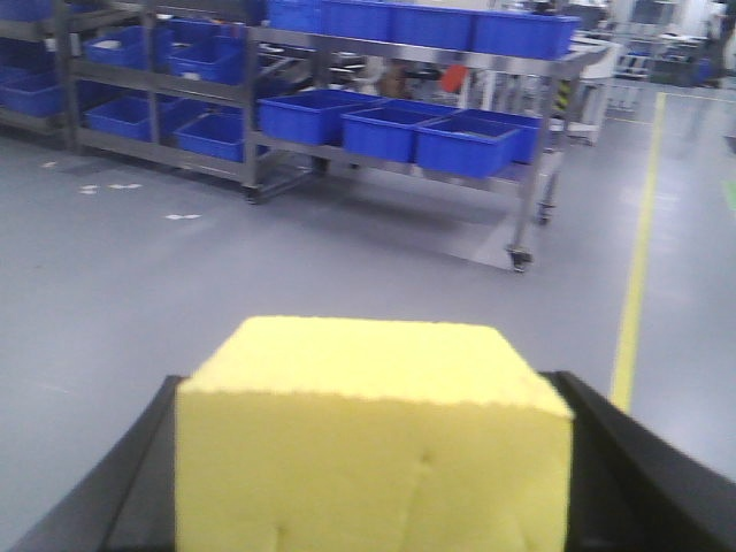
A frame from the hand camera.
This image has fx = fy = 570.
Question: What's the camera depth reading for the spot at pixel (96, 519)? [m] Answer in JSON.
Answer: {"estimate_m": 0.08}

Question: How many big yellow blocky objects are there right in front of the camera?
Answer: There is one.

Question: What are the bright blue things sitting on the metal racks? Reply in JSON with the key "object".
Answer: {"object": "plastic bins"}

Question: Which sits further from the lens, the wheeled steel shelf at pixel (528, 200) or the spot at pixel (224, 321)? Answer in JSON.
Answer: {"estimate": "wheeled steel shelf at pixel (528, 200)"}

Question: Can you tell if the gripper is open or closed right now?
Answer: I can't tell, because the big yellow object in front hides how the dark jaws are set.

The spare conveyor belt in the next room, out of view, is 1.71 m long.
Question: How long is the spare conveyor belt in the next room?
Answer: 1.71 m

